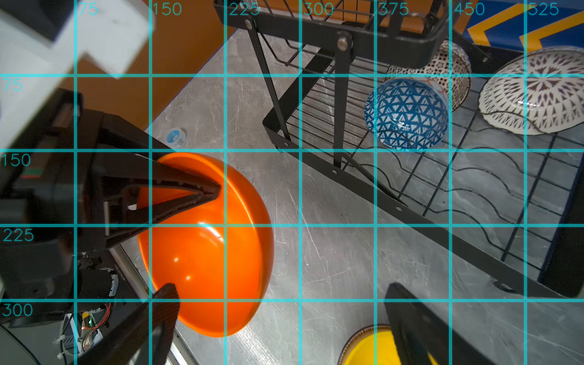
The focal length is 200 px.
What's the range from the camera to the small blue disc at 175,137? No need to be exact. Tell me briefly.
Around 503 mm.
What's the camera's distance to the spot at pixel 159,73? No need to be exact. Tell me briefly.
Depth: 538 mm.
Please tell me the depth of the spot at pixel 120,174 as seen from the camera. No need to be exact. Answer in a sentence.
It's about 110 mm away.
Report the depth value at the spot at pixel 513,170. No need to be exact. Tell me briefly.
297 mm, roughly.
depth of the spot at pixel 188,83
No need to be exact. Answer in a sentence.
It's roughly 586 mm from the lens.
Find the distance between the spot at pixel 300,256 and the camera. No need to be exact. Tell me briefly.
About 327 mm from the camera.
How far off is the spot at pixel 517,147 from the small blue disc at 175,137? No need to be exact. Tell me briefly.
Close to 653 mm.
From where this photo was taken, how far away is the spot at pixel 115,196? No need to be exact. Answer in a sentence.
The depth is 112 mm.
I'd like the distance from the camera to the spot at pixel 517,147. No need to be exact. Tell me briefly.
307 mm from the camera.
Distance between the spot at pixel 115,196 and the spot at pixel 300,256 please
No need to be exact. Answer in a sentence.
I get 268 mm.
